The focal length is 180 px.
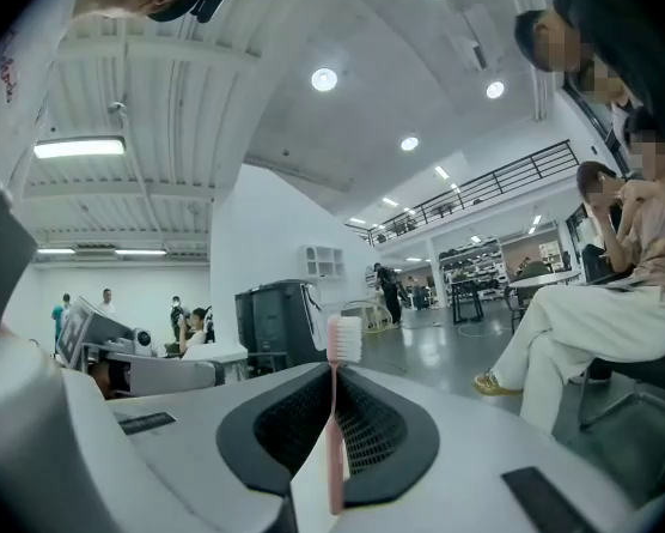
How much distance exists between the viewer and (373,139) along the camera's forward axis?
4.99 meters

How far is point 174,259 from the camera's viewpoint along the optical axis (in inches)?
147.38

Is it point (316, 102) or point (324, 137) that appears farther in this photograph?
point (324, 137)

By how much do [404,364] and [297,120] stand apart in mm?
5812

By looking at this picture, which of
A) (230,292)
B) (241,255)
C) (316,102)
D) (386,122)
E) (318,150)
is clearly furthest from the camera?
(318,150)

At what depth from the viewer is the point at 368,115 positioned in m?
4.13

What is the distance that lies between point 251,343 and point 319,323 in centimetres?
79.5

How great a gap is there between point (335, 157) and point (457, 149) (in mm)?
4055

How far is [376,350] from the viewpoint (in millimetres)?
2343

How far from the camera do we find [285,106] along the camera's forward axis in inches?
142.24

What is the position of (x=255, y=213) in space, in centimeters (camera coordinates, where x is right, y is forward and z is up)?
(-133.2, 293.6, 91.0)

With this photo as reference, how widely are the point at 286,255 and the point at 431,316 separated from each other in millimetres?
3554

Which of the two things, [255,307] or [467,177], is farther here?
[467,177]

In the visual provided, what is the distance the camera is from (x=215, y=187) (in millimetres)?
2007

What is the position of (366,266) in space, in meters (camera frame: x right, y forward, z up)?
(0.836, 4.376, 0.001)

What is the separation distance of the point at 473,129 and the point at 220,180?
6.62m

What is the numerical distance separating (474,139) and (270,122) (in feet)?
19.25

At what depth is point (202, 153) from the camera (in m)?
1.63

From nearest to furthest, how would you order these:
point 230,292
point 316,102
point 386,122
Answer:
point 230,292 < point 316,102 < point 386,122

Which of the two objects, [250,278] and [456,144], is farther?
[456,144]

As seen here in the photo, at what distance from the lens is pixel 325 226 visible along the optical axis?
12.761 ft

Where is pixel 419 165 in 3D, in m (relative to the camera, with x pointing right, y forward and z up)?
(3.108, 5.666, 3.656)

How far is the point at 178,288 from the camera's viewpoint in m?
3.76
